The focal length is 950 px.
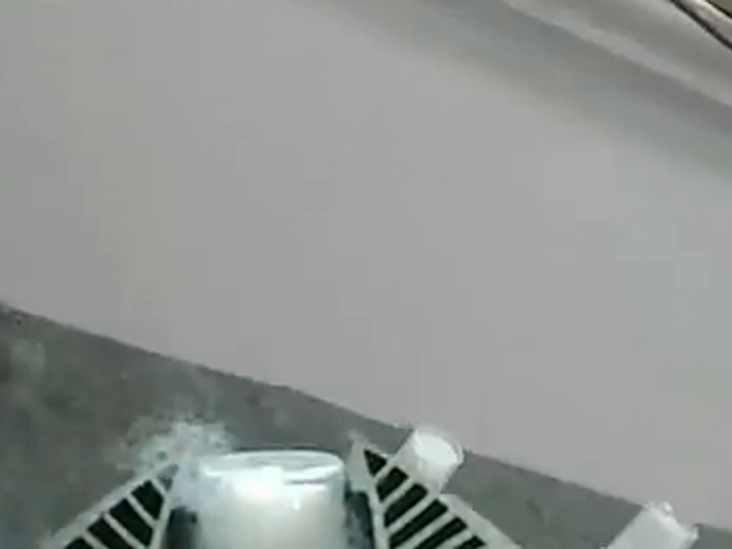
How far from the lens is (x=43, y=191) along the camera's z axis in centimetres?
44.6

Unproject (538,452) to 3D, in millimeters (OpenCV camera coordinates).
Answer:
(100, 104, 564)

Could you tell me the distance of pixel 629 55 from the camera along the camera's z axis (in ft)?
1.20

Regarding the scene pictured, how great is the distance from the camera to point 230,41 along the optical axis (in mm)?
428

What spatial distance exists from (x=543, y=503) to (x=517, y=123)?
23.0 cm

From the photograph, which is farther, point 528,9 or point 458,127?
point 458,127

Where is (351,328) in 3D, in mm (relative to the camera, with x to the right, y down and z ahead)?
(-8, 29, 506)

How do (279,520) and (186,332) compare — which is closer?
(279,520)

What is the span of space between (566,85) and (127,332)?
0.806 feet

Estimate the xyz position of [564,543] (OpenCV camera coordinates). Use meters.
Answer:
(0.110, 0.150, 0.538)

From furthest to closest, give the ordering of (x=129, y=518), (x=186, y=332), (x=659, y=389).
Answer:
1. (x=659, y=389)
2. (x=186, y=332)
3. (x=129, y=518)

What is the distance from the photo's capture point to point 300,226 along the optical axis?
0.47 m

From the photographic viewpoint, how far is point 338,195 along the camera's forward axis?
0.47 m

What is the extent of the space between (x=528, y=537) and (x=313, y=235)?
207 mm

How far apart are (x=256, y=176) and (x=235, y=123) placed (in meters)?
0.03

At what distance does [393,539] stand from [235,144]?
360 mm

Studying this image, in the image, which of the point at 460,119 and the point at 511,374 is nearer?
the point at 460,119

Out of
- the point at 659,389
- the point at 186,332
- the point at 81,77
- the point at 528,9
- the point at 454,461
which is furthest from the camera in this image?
the point at 659,389

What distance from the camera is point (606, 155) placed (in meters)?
0.48

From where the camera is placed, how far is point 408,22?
0.43 m

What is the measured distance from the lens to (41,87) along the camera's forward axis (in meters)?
0.42

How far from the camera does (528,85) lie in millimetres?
456

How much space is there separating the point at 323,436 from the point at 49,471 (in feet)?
0.54
